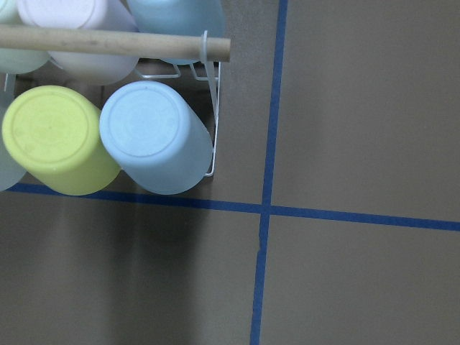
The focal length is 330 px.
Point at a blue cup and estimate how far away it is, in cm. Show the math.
Position in the image: (154, 136)
Opposite edges: (121, 167), (191, 107)
Apparent span = sqrt((191 - 121)^2 + (167 - 107)^2) = 92 px
Actual span ≈ 5.9 cm
Distance from the camera = focal length * actual span / apparent span = 330 * 5.9 / 92 = 21.2 cm
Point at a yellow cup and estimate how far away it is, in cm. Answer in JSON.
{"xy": [54, 136], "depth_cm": 20.8}
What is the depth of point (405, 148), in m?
0.368
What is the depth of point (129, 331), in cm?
34.6
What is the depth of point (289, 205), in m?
0.361
